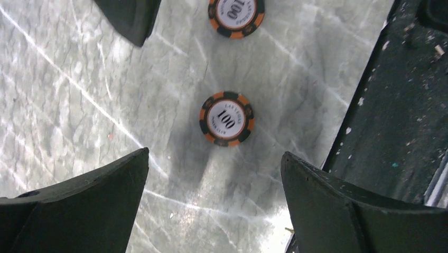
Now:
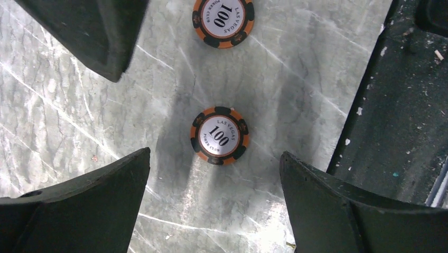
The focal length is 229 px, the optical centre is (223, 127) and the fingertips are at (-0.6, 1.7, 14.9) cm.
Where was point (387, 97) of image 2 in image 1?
[388, 89]
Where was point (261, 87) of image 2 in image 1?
[267, 75]
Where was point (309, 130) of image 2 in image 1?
[312, 117]
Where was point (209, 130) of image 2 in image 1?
[218, 113]
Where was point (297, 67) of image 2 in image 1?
[302, 58]
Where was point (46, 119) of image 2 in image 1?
[70, 98]
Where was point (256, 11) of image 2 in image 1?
[266, 6]
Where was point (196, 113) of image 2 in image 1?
[206, 97]
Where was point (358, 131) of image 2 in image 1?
[359, 121]
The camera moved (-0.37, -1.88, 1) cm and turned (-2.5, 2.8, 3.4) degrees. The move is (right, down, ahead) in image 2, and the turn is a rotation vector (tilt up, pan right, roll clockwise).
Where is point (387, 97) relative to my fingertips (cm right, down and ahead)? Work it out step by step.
Match in image 1: (388, 89)
Lens distortion: small
Corrected for the turn = (388, 89) rotated by (2.5, -2.8, -3.4) degrees = (370, 71)
Shift in y = 71 - 97 = -26 px
Pixels from centre = 71 - 127 = -56 px
Depth = (focal length * move down - pixels from centre * move ahead) / shift = (229 * (-1.88) - (-56) * 1) / (-26) = (-430.52 - (-56)) / (-26) = -374.52 / (-26) = 14.4 cm
Right of the camera ≈ 10.5 cm
Down from the camera ≈ -1.9 cm
From the fingertips = (right, down, depth) - fingertips = (10.5, -1.9, 14.4) - (-0.6, 1.7, 14.9) = (11.1, -3.6, -0.5) cm
Is that point where the fingertips would close? no
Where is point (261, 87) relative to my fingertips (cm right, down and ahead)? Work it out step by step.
Match in image 1: (267, 75)
Lens distortion: small
Corrected for the turn = (267, 75) rotated by (2.5, -2.8, -3.4) degrees = (252, 63)
Shift in y = 63 - 87 = -24 px
Pixels from centre = 63 - 127 = -64 px
Depth = (focal length * move down - pixels from centre * move ahead) / shift = (229 * (-1.88) - (-64) * 1) / (-24) = (-430.52 - (-64)) / (-24) = -366.52 / (-24) = 15.3 cm
Right of the camera = (x - centre x) * depth / focal length = (261 - 223) * 15.3 / 229 = 2.5 cm
Down from the camera = (y - centre y) * depth / focal length = (87 - 127) * 15.3 / 229 = -2.7 cm
From the fingertips = (right, down, depth) - fingertips = (2.5, -2.7, 15.3) - (-0.6, 1.7, 14.9) = (3.1, -4.4, 0.4) cm
Is that point where the fingertips would close? no
